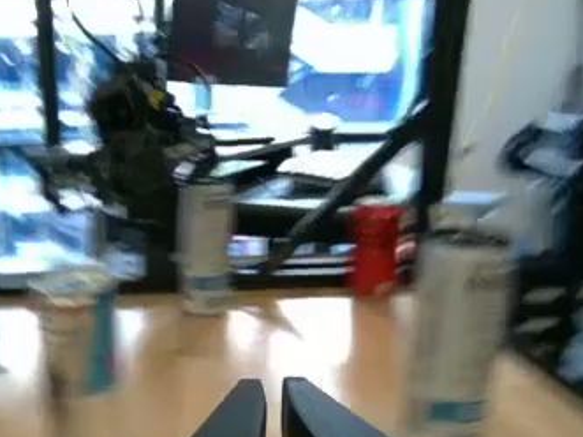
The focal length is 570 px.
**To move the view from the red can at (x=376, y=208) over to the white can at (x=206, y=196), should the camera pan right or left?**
left

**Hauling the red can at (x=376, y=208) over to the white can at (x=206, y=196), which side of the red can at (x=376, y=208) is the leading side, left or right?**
left

